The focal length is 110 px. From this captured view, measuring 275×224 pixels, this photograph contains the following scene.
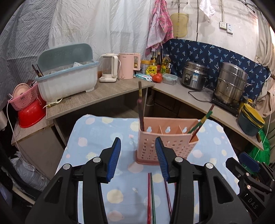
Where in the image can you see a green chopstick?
(200, 122)

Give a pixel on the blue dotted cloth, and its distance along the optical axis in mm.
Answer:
[96,137], 383 mm

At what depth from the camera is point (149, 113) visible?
113.6cm

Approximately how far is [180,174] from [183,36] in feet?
4.979

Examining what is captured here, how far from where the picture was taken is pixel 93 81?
0.600 meters

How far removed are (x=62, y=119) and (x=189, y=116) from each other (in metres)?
0.902

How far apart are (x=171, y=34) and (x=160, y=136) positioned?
137.1cm

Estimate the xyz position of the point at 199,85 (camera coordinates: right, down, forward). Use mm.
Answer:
(600, -256, 873)

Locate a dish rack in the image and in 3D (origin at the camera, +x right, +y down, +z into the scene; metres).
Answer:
(68,77), at (-0.369, -0.184, 0.459)

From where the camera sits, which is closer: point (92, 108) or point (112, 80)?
point (112, 80)

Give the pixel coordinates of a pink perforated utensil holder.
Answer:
(165, 143)

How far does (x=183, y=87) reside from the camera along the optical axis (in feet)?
3.066

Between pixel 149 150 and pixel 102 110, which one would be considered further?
pixel 102 110

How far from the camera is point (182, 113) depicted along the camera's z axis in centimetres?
83.7

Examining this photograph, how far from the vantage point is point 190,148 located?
287mm

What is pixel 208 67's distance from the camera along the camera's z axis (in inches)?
36.22

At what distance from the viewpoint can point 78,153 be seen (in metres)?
0.319

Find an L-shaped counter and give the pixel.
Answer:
(106, 93)

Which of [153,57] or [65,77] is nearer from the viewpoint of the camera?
[65,77]

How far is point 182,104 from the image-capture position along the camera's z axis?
803 millimetres

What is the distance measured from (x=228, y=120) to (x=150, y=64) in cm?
88.8

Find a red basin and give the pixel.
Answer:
[29, 112]

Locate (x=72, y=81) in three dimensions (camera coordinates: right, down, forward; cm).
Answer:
(-36.1, -16.7, 48.7)
